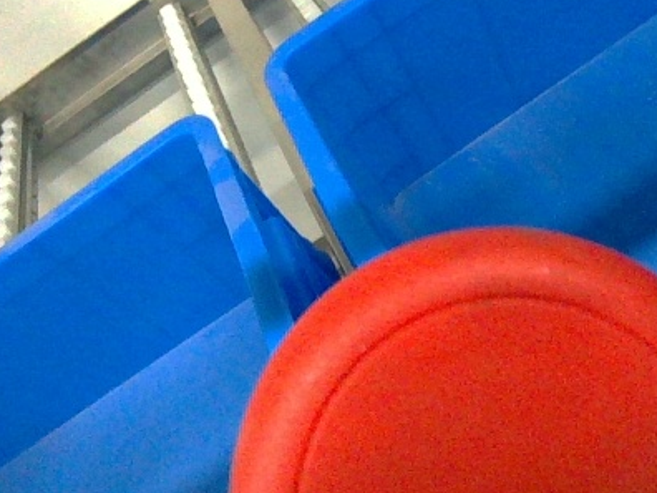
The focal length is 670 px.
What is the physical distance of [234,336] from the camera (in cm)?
51.5

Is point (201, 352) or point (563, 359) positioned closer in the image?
point (563, 359)

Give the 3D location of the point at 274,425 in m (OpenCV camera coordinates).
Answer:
(-0.005, 0.018, 0.070)

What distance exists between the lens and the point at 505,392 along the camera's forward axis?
0.219ft

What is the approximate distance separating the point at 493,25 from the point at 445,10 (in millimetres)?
40

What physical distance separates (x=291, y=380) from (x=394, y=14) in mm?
383

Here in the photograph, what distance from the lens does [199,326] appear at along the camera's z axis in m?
0.53

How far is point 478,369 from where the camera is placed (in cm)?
6.7

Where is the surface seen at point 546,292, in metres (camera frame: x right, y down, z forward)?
(0.022, 0.005, 0.066)

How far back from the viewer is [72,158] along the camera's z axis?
1.04m

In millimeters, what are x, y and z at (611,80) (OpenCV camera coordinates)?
(209, -123, 474)

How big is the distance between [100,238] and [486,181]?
26.8 cm

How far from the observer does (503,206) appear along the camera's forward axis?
1.513 ft

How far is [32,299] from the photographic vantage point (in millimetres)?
469

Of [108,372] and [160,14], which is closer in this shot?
[108,372]

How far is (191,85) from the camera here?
821 millimetres

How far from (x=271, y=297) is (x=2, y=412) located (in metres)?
0.33

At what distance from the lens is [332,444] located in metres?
0.07

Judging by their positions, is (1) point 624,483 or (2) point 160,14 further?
(2) point 160,14

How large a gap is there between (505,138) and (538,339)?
448mm

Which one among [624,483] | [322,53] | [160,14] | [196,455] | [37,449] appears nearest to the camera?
[624,483]

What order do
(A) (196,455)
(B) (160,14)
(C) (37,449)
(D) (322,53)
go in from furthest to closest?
(B) (160,14) > (C) (37,449) > (A) (196,455) > (D) (322,53)

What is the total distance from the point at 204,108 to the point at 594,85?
450mm
